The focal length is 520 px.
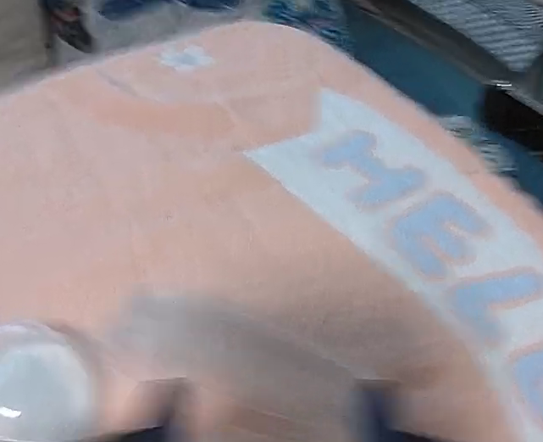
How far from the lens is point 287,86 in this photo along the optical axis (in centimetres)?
35.8

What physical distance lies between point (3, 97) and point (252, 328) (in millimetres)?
274

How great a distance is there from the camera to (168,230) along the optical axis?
0.26m

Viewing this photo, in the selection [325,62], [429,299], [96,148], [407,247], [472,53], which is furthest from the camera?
[472,53]

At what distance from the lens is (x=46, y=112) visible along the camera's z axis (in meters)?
0.34

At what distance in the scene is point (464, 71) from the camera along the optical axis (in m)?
0.97

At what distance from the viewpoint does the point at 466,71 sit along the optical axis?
0.96 m

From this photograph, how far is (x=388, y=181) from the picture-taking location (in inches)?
11.50

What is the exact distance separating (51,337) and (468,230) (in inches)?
8.53

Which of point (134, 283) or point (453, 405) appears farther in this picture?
point (134, 283)

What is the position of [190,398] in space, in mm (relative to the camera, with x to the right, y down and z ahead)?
(-33, 71, 200)

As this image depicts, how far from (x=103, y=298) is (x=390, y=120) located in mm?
212

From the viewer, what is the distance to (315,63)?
1.247ft

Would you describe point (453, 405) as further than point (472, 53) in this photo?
No

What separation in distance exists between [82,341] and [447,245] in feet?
0.61

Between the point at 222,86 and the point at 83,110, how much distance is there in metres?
0.10

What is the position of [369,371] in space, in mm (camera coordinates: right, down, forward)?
(41, 62, 209)

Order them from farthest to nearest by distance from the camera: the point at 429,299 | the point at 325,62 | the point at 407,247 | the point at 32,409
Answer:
1. the point at 325,62
2. the point at 407,247
3. the point at 429,299
4. the point at 32,409

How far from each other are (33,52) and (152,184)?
774mm

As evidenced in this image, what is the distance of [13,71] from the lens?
864 mm

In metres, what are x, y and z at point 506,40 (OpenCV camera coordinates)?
(0.421, -0.332, 0.837)

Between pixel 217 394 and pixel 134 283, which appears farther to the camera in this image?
pixel 134 283

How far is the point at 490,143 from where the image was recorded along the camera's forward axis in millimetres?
798
